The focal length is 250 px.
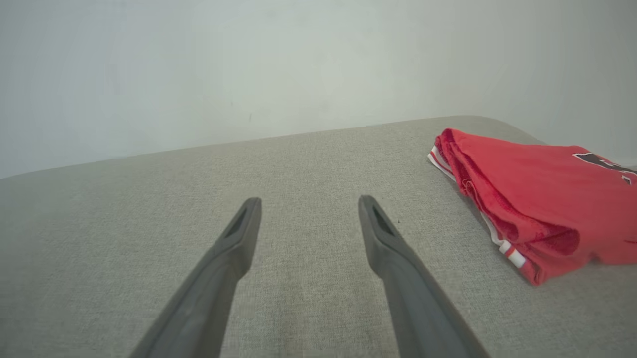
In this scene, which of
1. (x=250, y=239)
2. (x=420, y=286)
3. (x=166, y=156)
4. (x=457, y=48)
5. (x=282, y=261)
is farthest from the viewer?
(x=457, y=48)

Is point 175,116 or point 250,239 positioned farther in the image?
point 175,116

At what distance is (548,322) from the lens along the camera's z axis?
0.15 m

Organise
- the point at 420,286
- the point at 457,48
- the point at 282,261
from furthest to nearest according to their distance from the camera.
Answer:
1. the point at 457,48
2. the point at 282,261
3. the point at 420,286

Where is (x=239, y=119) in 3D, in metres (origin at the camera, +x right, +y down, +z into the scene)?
(-0.186, -0.179, 0.560)

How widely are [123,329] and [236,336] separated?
8.6 cm

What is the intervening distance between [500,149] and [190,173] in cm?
37.3

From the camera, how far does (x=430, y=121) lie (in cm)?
41.8

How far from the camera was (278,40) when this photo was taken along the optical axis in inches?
18.65

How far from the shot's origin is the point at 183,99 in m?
0.53

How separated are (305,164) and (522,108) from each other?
58.7 centimetres

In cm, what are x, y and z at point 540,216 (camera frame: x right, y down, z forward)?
(16.1, 1.4, 17.3)

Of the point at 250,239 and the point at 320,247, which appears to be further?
the point at 320,247

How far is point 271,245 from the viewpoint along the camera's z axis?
210 mm

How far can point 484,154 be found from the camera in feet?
0.80

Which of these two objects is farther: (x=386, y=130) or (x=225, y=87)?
(x=225, y=87)

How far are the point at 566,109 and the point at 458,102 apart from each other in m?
0.29

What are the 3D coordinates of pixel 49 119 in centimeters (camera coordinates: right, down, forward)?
(-63.5, -18.2, 53.5)

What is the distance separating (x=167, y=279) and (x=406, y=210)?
215 millimetres

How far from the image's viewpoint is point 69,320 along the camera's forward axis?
0.570 feet

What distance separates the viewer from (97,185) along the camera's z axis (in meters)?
0.33

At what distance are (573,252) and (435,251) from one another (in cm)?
8.2

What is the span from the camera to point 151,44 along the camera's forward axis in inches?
18.37
